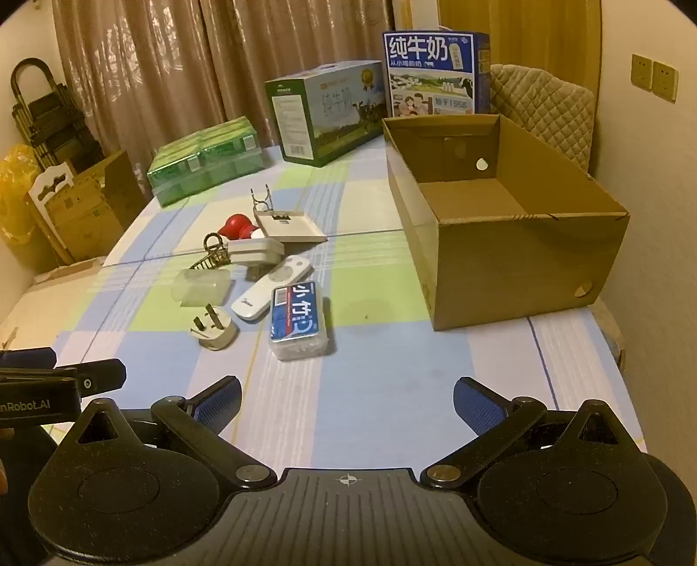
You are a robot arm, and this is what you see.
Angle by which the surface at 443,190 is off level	2°
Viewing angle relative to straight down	47°
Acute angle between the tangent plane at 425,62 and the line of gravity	0°
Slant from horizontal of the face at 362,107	89°
